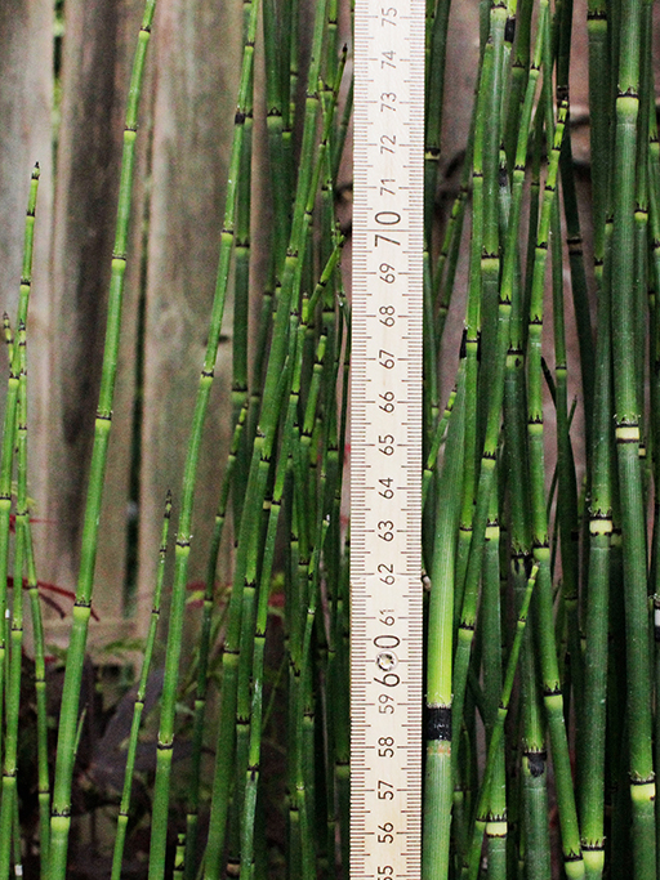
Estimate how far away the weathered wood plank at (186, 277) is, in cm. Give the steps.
Opposite edges: (202, 0), (134, 630)
Physical size ≈ 22.6 cm
Size in the image = √((202 − 134)² + (630 − 0)²) = 634 px
Focal length ≈ 1820 px
Depth = focal length × physical size ÷ size in the image = 1820 × 22.6 ÷ 634 = 64.9 cm
